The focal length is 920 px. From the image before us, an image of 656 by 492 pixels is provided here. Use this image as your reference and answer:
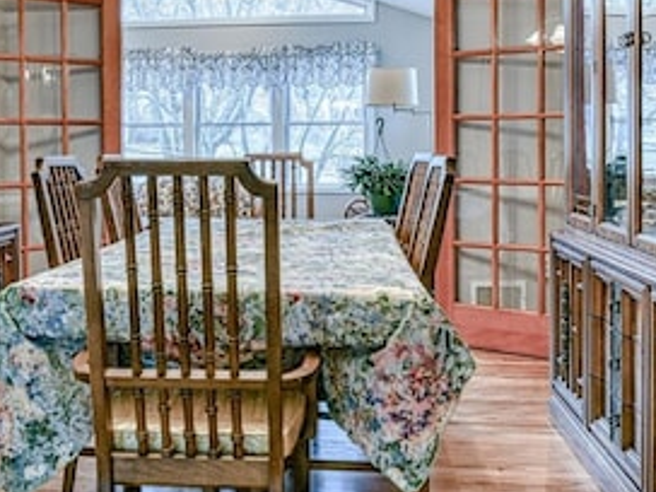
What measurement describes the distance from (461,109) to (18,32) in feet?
7.82

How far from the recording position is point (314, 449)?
323cm

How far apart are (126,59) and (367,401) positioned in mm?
6496

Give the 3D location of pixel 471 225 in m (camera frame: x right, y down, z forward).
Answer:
(0.74, -0.12, 5.07)

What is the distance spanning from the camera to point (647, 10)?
8.82ft

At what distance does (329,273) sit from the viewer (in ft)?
7.40

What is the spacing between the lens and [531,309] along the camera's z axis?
4.90 m

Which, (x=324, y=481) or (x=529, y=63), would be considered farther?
(x=529, y=63)

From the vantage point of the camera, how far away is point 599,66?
315 centimetres

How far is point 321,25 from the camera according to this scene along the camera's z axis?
8071 millimetres

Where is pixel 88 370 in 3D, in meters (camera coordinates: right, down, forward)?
(-0.50, 0.26, 1.89)

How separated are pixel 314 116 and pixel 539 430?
490 centimetres

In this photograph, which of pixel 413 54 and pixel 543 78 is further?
pixel 413 54

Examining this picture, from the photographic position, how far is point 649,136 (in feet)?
8.82

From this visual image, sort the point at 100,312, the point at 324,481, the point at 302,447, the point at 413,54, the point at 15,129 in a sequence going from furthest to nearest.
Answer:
the point at 413,54 → the point at 15,129 → the point at 324,481 → the point at 302,447 → the point at 100,312

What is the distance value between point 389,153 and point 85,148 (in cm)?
365

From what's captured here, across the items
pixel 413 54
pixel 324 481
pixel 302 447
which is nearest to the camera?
pixel 302 447

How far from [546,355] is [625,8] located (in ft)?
7.47

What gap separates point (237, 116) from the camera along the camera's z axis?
813 cm

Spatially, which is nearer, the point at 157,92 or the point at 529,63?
the point at 529,63

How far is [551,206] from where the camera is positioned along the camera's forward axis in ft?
15.9

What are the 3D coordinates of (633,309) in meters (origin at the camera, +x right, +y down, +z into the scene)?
(0.82, 0.17, 2.73)

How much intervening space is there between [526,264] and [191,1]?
4.37 metres
